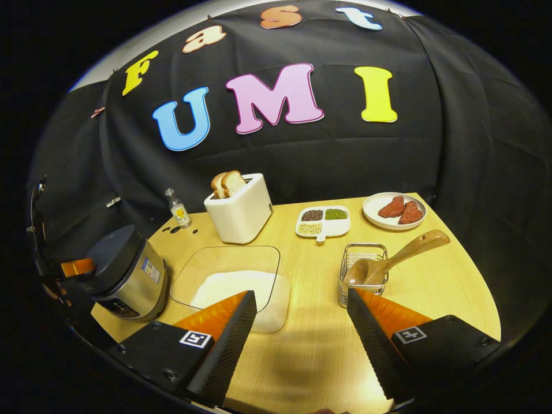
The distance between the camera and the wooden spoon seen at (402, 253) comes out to 7.1 inches.
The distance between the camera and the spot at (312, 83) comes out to 22.2 inches.
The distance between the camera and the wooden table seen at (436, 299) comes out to 8.0 inches.
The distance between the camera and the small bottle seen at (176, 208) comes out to 27.6 inches.
